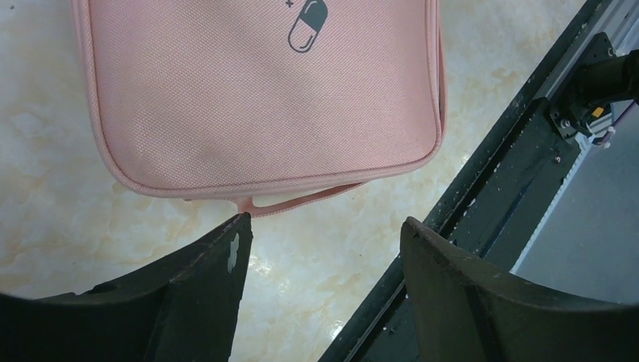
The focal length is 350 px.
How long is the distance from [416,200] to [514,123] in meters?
0.204

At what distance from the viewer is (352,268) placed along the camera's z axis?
36.5 cm

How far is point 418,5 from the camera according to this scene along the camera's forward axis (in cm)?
27.9

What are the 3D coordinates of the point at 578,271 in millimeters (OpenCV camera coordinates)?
(401, 141, 531)

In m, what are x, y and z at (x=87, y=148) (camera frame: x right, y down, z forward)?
(-0.175, -0.025, 0.262)

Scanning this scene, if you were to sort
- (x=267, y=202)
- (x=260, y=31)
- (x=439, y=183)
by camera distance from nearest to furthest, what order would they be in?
1. (x=260, y=31)
2. (x=267, y=202)
3. (x=439, y=183)

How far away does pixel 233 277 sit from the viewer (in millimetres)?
122

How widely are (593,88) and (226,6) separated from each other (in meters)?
0.537

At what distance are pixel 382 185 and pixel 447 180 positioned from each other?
0.315 feet

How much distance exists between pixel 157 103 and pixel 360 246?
9.73 inches

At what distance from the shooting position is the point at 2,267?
242mm

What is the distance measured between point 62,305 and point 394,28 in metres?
0.270

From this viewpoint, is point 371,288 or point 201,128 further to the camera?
point 371,288

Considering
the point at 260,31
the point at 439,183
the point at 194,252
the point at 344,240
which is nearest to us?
the point at 194,252

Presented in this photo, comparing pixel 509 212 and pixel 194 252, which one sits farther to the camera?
pixel 509 212

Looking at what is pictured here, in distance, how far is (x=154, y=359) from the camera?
0.220 feet

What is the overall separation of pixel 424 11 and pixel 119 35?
225mm

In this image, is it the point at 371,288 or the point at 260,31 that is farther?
the point at 371,288

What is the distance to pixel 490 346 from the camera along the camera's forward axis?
0.067 metres

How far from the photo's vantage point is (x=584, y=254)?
539 millimetres

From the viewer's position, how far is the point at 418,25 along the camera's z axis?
0.279m

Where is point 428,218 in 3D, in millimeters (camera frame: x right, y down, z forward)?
(129, 44, 409)

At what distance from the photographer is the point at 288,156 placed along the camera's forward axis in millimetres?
225
